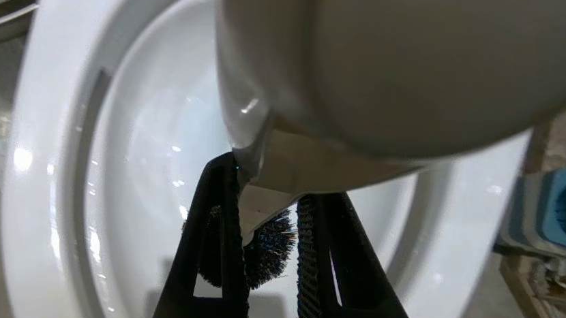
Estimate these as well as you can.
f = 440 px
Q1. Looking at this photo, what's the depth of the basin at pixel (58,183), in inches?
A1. Estimated at 11.5 in.

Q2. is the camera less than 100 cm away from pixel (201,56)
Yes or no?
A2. yes

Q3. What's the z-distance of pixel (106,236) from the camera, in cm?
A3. Around 35.4 cm.

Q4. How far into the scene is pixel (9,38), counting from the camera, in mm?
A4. Roughly 438 mm from the viewpoint.

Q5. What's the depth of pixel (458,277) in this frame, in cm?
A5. About 33.2 cm from the camera.

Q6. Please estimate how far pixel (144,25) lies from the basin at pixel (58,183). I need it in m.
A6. It's about 0.160 m.

